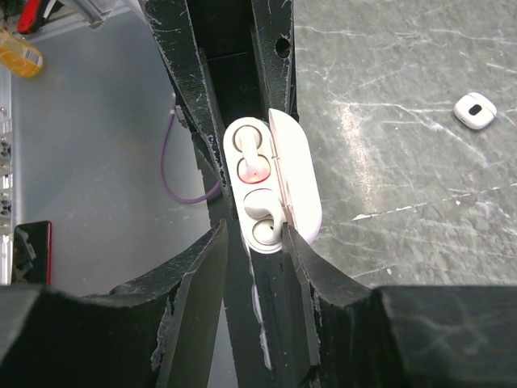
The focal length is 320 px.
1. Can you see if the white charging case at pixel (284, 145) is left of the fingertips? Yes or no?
no
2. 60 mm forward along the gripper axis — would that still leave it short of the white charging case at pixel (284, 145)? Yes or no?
no
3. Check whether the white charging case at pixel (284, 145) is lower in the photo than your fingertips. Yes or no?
No.
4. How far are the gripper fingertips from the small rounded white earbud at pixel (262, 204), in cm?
1.4 cm, roughly.
